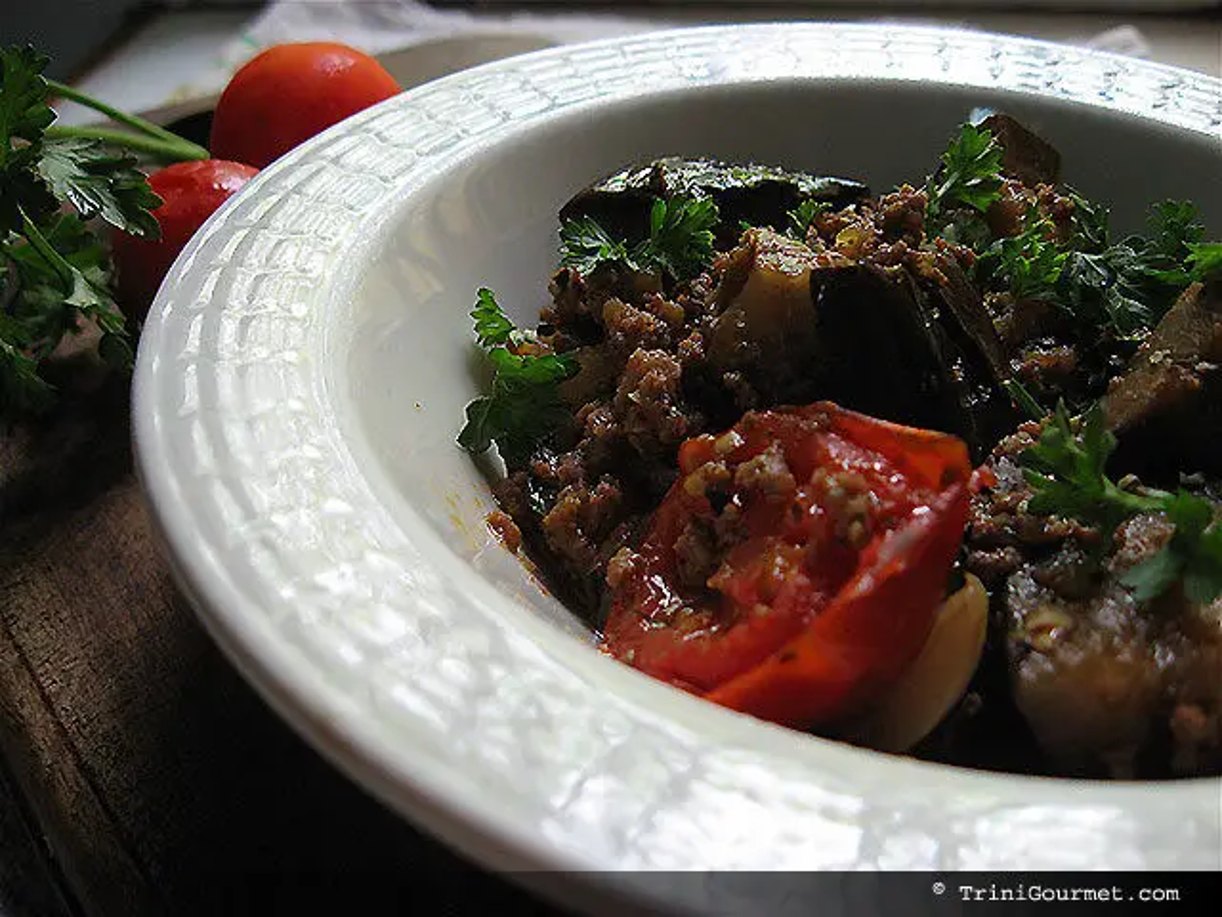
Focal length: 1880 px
**Which one is less deep in the scene, the red tomato wedge seen at x=793, y=562 or the cooked eggplant slice seen at x=705, y=180?**
The red tomato wedge, it seems.

**Which one is less deep in the scene, the fresh parsley sprig seen at x=512, y=388 or the point at x=640, y=75?**
The fresh parsley sprig seen at x=512, y=388, it seems.

**Which one is less deep in the scene, the point at x=484, y=426 or the parsley stem seen at x=134, y=142?**
The point at x=484, y=426, it seems.

